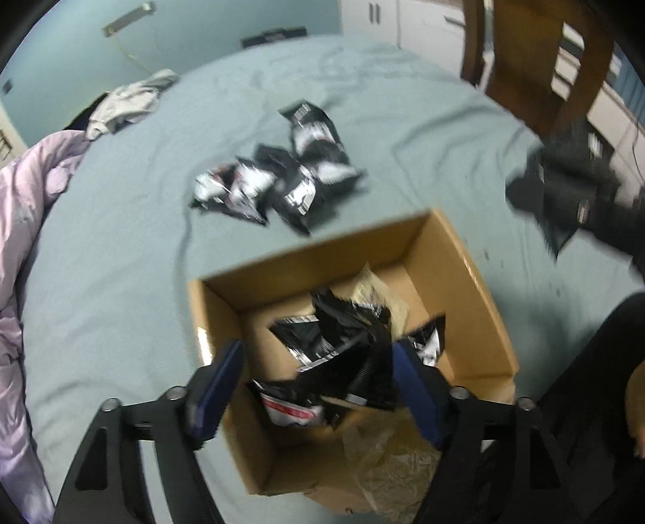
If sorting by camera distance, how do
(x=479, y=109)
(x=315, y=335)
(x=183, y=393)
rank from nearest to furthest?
(x=183, y=393)
(x=315, y=335)
(x=479, y=109)

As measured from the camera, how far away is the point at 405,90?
40.4cm

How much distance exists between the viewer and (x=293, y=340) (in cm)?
16.3

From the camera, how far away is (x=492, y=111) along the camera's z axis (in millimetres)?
375

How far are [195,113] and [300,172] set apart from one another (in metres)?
0.383

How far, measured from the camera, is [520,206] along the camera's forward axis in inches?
3.00

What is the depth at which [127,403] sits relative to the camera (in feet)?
0.548

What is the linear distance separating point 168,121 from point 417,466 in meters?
0.684

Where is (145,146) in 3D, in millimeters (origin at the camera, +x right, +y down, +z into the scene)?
(-370, -249, 391)

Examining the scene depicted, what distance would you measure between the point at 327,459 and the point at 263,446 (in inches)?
1.72

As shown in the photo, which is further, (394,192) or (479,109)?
(479,109)

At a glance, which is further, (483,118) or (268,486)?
(483,118)

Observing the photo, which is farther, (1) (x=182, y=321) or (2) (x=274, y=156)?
(2) (x=274, y=156)

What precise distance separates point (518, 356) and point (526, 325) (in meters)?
0.037

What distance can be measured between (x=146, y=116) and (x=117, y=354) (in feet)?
2.152

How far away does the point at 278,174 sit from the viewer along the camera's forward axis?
10.15 inches

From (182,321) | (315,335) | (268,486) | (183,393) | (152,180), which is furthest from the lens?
(152,180)

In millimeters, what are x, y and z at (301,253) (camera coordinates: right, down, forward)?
(-14, -6, 163)

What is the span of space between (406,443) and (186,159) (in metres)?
0.442

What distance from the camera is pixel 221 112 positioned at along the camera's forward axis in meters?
0.405

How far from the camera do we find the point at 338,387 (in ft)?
0.440

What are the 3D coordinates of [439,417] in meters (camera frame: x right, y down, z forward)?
(0.037, 0.048, 0.061)

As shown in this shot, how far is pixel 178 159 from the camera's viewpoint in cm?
34.2
